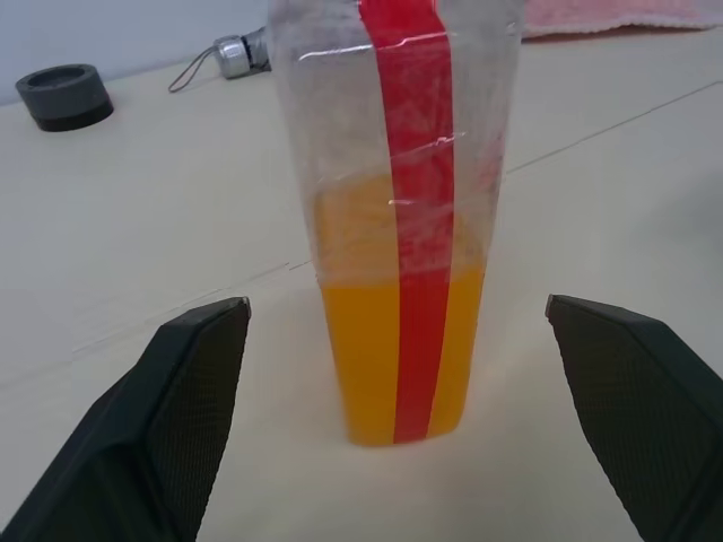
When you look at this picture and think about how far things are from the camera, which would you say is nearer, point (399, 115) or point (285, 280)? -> Point (399, 115).
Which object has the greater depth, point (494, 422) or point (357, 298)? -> Point (494, 422).
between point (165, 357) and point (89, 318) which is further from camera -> Point (89, 318).
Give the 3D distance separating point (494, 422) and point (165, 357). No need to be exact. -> 4 inches.
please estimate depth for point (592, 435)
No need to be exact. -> 3 inches.
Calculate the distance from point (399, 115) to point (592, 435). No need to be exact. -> 3 inches.
